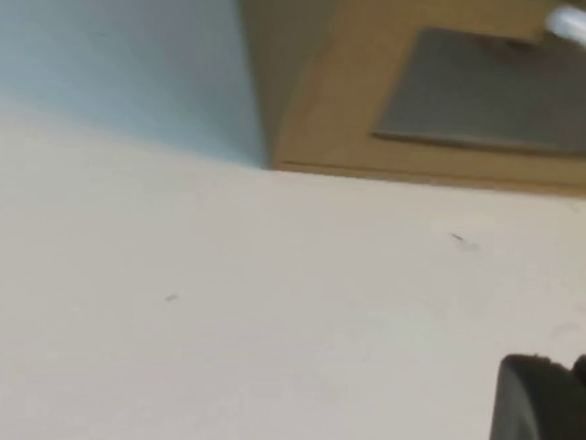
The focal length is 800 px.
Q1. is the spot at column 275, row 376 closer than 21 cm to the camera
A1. No

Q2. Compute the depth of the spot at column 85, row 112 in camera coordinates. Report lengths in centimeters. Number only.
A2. 44.8

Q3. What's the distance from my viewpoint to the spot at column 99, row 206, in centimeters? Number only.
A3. 40.2

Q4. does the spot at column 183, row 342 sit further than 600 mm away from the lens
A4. No

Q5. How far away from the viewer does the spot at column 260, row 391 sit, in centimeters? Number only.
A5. 35.5

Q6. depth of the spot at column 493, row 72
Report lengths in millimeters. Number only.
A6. 431

